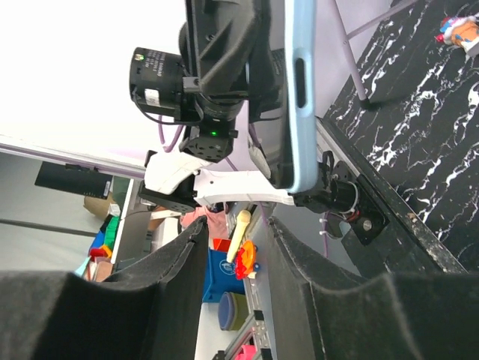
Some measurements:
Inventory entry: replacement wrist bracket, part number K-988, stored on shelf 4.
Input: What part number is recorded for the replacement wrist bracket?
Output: K-988
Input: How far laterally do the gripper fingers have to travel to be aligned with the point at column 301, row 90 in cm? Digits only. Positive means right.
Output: +3.0
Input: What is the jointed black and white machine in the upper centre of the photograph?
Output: A robotic arm
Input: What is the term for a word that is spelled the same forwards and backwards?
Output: Such a word is called a palindrome.
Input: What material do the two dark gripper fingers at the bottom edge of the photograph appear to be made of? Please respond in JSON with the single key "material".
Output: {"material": "plastic"}
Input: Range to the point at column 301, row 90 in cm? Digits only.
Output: 13.9
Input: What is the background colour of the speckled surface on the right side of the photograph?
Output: Black or dark grey
